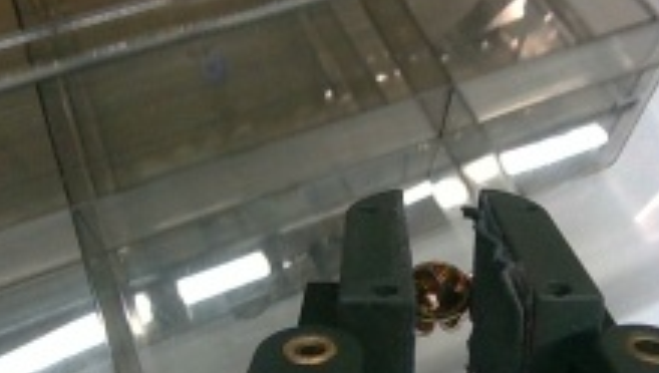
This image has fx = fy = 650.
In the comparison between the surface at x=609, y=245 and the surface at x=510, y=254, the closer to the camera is the surface at x=510, y=254.
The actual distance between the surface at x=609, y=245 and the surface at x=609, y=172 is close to 29 mm.
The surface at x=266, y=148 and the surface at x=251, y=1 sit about 26 mm from each other.
